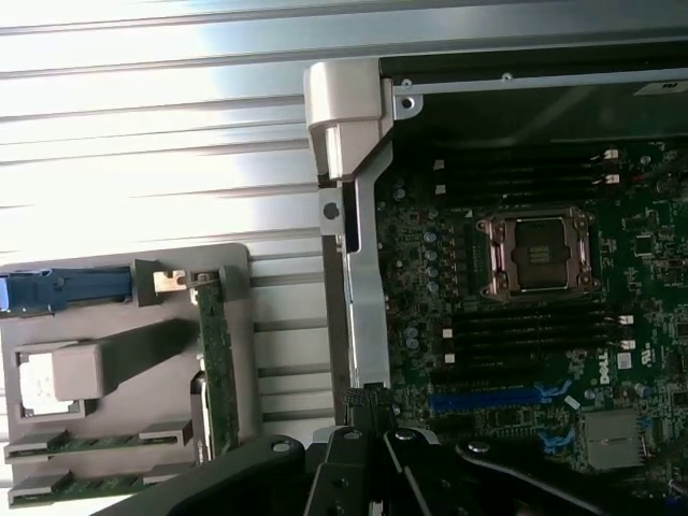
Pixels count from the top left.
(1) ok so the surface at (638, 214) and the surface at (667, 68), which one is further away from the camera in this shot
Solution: The surface at (638, 214).
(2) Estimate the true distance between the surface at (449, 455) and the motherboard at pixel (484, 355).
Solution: Around 27.5 centimetres.
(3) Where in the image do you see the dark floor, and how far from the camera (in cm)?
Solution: Not in the image.
